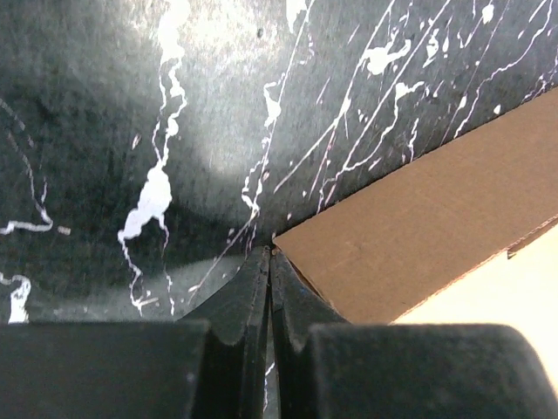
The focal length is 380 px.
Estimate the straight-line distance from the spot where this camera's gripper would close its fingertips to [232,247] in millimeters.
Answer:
16

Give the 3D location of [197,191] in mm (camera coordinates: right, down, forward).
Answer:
(-29, -6, 134)

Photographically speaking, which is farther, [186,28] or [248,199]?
[248,199]

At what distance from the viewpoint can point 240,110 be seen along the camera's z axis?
0.13m

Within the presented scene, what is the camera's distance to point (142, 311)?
146 mm

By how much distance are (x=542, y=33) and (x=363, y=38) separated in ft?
0.34

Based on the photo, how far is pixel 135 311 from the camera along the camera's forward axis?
14.5cm

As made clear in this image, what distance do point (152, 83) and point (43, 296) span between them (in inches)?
3.17

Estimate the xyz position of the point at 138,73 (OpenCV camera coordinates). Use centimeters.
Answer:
(-4.1, -3.9, 10.8)

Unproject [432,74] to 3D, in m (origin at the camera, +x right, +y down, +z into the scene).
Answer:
(0.064, -0.056, 0.158)

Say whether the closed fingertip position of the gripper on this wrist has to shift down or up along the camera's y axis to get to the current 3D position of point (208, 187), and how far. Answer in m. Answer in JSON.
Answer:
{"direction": "up", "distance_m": 0.027}

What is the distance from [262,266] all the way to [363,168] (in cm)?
6.9

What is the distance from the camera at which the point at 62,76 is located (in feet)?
0.33

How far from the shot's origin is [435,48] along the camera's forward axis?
0.15 metres

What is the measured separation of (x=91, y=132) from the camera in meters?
0.11

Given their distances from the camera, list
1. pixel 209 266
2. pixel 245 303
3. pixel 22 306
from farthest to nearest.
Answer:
pixel 209 266
pixel 22 306
pixel 245 303

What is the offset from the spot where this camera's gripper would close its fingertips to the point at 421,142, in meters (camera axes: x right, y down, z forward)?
(0.069, -0.050, 0.024)

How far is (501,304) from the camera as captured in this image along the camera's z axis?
145 mm

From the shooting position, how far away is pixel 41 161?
107 millimetres

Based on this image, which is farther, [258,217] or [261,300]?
[258,217]

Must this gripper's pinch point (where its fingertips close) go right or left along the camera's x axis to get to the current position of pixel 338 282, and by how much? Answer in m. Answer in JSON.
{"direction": "right", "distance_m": 0.024}

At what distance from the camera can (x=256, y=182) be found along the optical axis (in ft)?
0.47

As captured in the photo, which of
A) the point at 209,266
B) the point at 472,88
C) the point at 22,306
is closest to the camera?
the point at 22,306

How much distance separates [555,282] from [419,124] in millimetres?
88

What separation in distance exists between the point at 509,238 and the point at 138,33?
0.437ft

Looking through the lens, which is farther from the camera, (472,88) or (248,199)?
(472,88)

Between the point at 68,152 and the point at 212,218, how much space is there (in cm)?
5.3
